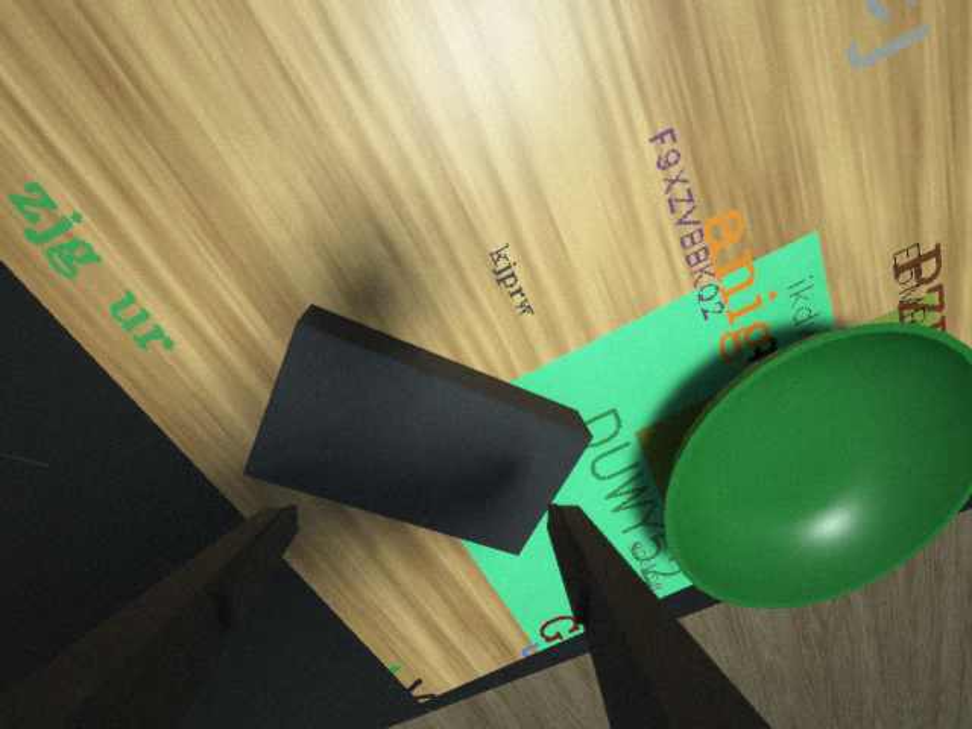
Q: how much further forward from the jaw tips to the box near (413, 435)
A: Around 0.038 m forward.
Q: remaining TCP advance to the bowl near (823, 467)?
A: 0.073 m from the fingertips.
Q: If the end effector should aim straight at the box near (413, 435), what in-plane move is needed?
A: Roughly 0.007 m to the left and 0.008 m up.
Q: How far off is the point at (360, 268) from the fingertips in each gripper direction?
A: I'd say 0.023 m to the left, 0.060 m up and 0.047 m forward.
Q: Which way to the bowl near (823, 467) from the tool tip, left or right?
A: Easy: right.
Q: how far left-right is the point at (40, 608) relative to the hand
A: Just about 0.161 m to the left.
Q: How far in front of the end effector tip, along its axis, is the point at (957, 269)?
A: Something like 0.063 m.
